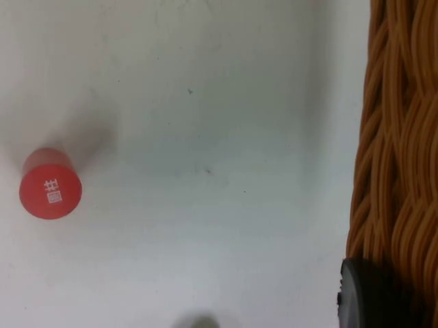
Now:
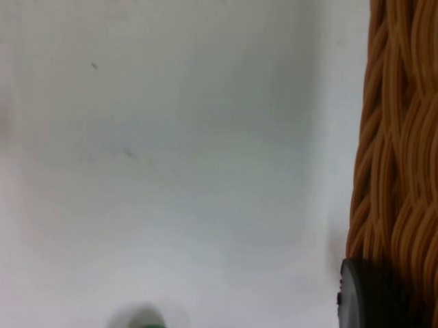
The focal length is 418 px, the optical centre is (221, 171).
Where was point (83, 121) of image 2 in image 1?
[176, 141]
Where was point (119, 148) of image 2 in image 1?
[202, 168]
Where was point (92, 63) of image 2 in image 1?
[190, 91]
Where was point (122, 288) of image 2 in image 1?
[188, 295]
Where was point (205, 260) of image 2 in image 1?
[261, 277]
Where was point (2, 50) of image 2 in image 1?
[119, 74]
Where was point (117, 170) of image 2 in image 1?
[198, 187]
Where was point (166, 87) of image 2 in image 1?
[248, 117]
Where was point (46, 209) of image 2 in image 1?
[136, 217]
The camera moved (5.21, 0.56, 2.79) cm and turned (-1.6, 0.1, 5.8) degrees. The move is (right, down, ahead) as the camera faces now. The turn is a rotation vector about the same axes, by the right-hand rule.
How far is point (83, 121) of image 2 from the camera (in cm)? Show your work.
Same point in image 1: (176, 141)
Lens distortion: small
Corrected for the turn = (176, 141) rotated by (1.6, -0.1, -5.8) degrees = (172, 134)
Disparity in x = 172 − 83 = 89 px
Pixels from centre = 172 − 221 = -49 px
Depth = (focal length × move right − pixels from centre × move ahead) / disparity = (418 × 5.21 − (-49) × 2.79) / 89 = (2177.78 − (-136.71)) / 89 = 2314.49 / 89 = 26.0 cm
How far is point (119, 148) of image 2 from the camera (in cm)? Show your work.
Same point in image 1: (202, 168)
Lens distortion: small
Corrected for the turn = (202, 168) rotated by (1.6, -0.1, -5.8) degrees = (200, 158)
Disparity in x = 200 − 119 = 81 px
Pixels from centre = 200 − 221 = -21 px
Depth = (focal length × move right − pixels from centre × move ahead) / disparity = (418 × 5.21 − (-21) × 2.79) / 81 = (2177.78 − (-58.59)) / 81 = 2236.37 / 81 = 27.6 cm
